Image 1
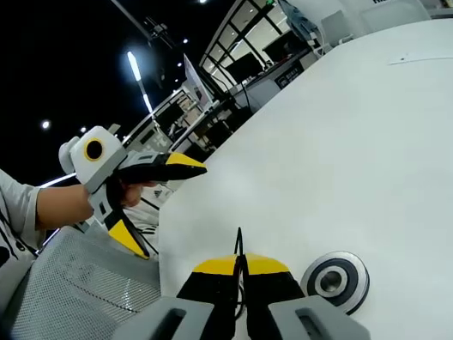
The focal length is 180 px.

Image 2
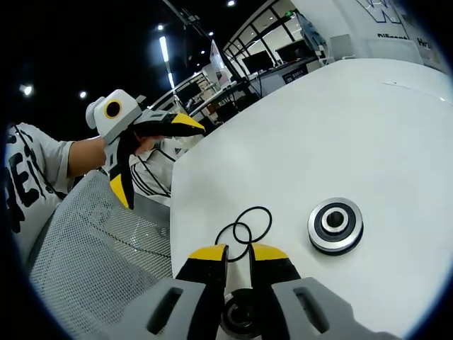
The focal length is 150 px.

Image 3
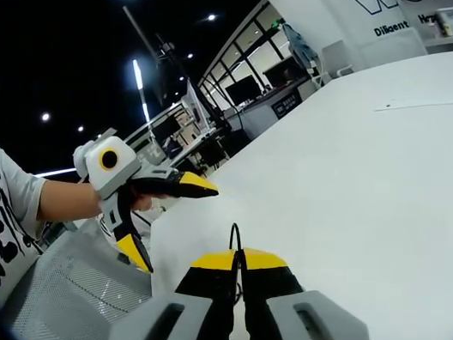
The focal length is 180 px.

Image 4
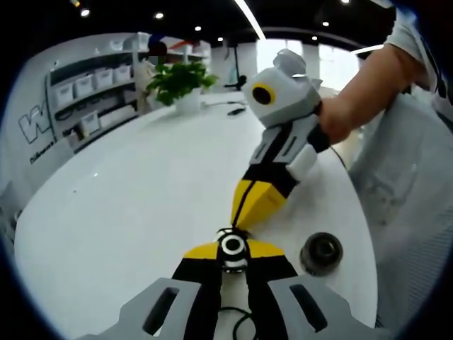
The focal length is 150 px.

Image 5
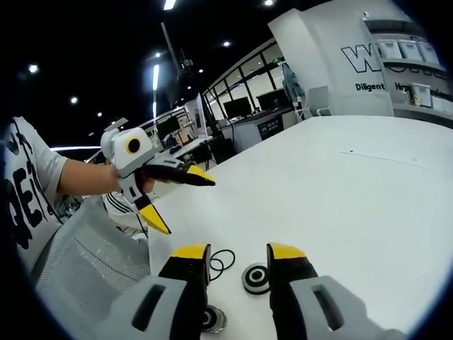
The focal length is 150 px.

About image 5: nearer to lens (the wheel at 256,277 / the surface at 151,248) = The wheel at 256,277.
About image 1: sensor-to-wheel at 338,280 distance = 7.3 centimeters.
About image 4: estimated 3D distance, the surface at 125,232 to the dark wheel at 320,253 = 22.4 centimeters.
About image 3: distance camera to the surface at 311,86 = 195.8 centimeters.
